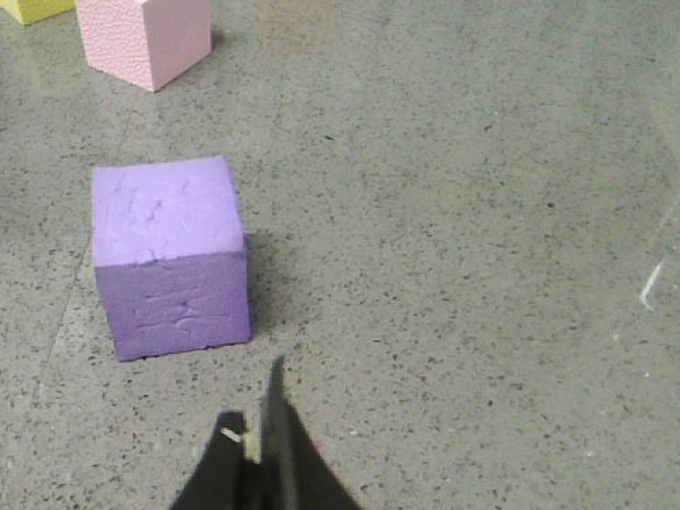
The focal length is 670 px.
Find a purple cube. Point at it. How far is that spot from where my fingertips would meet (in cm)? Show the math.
Where the fingertips would meet: at (263, 460), depth ~ 11.7 cm
Purple cube: at (171, 258), depth ~ 25.2 cm
Forward = object depth - fingertip depth = 25.2 - 11.7 = 13.5 cm
Right of the fingertips ~ -3.1 cm
Down from the fingertips ~ -3.9 cm
Total distance = sqrt(forward**2 + right**2 + down**2) = sqrt(13.5**2 + (-3.1)**2 + (-3.9)**2) = 14.4 cm
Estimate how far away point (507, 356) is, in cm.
28.7
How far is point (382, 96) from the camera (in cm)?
42.4
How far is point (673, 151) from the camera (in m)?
0.378
